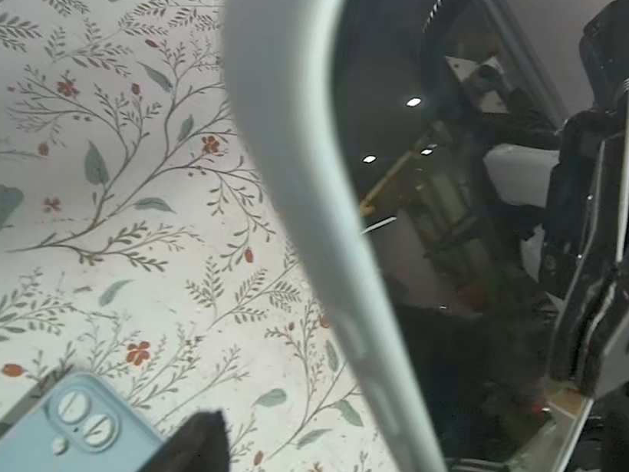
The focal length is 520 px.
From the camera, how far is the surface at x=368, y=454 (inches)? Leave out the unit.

16.5

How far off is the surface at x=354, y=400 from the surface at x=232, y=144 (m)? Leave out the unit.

0.221

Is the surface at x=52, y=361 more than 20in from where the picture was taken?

No

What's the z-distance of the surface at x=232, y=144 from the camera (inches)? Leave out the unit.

18.2

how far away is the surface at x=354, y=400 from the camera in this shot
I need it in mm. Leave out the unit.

431

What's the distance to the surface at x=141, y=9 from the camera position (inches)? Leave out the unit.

18.2

